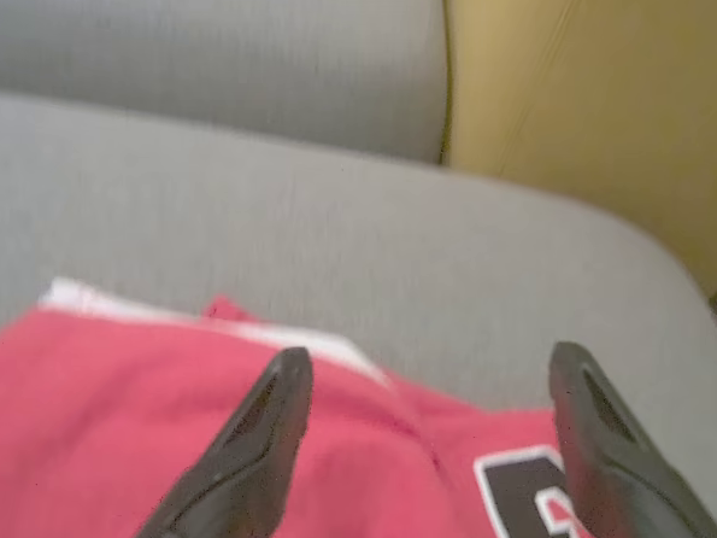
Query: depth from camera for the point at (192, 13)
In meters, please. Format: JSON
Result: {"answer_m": 0.473}
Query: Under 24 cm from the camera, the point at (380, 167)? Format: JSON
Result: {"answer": false}
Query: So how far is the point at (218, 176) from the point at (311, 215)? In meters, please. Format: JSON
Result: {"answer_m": 0.051}
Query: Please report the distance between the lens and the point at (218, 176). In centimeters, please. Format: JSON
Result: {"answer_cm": 31.8}
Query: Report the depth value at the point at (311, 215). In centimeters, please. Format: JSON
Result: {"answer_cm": 31.2}
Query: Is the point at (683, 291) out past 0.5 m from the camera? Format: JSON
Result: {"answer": false}
